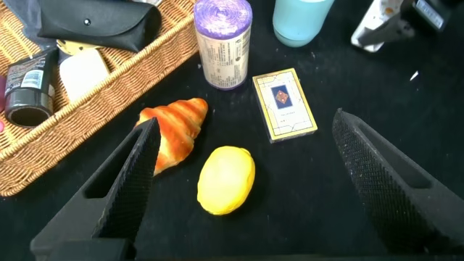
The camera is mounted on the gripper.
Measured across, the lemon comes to 6 cm.
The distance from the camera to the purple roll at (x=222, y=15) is 25 cm.
